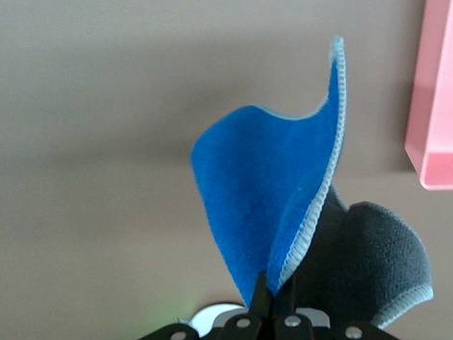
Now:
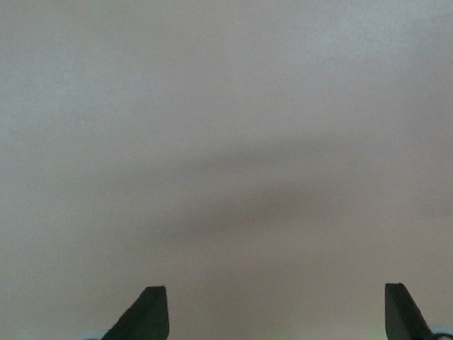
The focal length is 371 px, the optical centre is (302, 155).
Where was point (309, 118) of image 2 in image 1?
[206, 48]
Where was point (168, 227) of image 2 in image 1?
[27, 160]
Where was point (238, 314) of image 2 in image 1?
[118, 258]
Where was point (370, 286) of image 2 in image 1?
hidden
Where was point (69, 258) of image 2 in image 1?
out of view
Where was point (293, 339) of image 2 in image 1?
[180, 284]
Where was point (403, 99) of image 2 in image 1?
[322, 41]
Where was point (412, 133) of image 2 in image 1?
[327, 82]
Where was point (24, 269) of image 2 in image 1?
out of view
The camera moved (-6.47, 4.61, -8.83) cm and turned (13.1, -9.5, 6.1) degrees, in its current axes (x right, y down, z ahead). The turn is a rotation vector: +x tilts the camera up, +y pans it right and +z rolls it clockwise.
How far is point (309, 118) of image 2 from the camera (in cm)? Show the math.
Same point in image 1: (206, 48)
Lens distortion: small
Corrected for the turn = (206, 48) rotated by (-13.1, 9.5, -6.1) degrees = (266, 144)
Shift in x = 266 - 309 = -43 px
Pixels from centre = 266 - 302 = -36 px
Depth = (focal length × move right - pixels from centre × move ahead) / shift = (371 × (-6.47) - (-36) × (-8.83)) / (-43) = (-2400.37 - 317.88) / (-43) = -2718.25 / (-43) = 63.2 cm
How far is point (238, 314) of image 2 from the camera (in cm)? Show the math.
Same point in image 1: (118, 258)
Lens distortion: small
Corrected for the turn = (118, 258) rotated by (-13.1, 9.5, -6.1) degrees = (192, 364)
Shift in y = 364 - 314 = 50 px
Pixels from centre = 364 - 155 = 209 px
Depth = (focal length × move down - pixels from centre × move ahead) / shift = (371 × 4.61 - 209 × (-8.83)) / 50 = (1710.31 - (-1845.47)) / 50 = 3555.78 / 50 = 71.1 cm
